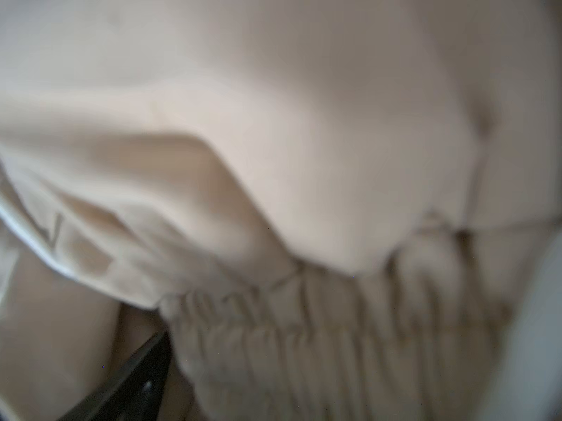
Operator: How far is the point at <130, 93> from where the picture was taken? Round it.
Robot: 6cm
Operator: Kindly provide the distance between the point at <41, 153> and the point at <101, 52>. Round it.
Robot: 4cm
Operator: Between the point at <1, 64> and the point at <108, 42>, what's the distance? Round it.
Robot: 4cm
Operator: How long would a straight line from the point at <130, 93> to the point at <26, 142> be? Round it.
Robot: 4cm
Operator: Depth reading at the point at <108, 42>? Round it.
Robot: 6cm
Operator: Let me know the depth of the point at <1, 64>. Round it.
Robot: 6cm
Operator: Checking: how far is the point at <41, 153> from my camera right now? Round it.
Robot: 7cm
